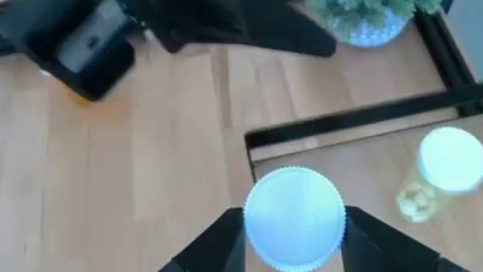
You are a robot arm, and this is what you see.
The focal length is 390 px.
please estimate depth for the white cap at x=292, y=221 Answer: approximately 4.1 inches
